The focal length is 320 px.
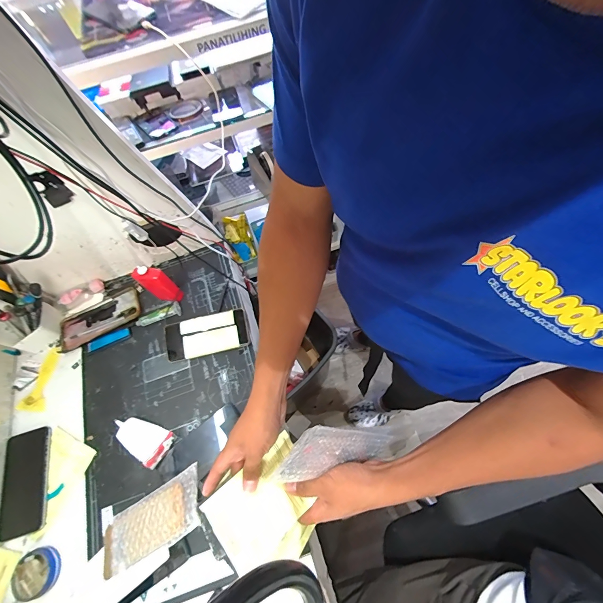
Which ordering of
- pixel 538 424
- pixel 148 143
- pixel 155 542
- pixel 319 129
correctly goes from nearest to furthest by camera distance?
pixel 319 129
pixel 538 424
pixel 155 542
pixel 148 143

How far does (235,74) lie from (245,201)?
31.9cm

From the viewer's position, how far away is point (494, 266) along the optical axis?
0.185m

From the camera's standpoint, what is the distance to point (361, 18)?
164 millimetres

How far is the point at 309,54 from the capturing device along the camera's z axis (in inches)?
7.65

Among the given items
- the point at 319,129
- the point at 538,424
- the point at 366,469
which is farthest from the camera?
the point at 366,469

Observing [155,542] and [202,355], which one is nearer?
[155,542]

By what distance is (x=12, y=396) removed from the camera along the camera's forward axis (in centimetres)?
59.3

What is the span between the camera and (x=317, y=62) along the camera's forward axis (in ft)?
0.639

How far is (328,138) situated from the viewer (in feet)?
0.738

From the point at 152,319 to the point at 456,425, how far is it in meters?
0.558

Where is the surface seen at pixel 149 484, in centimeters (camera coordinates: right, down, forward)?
(-24.8, 29.9, 51.7)

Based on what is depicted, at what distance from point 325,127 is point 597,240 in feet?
0.553

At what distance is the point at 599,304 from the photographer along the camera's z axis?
0.159m

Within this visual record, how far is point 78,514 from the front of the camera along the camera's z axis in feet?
1.669

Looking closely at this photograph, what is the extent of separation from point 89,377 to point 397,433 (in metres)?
1.047

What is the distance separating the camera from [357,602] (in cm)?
60.3

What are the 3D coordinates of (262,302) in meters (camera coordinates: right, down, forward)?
(-0.050, 0.002, 0.412)

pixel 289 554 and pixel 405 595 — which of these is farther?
pixel 405 595

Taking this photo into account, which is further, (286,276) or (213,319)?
(213,319)

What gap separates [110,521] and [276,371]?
1.232 ft

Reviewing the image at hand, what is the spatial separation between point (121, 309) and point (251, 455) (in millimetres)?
426

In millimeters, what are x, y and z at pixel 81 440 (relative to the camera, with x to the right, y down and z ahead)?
(-386, 243, 554)
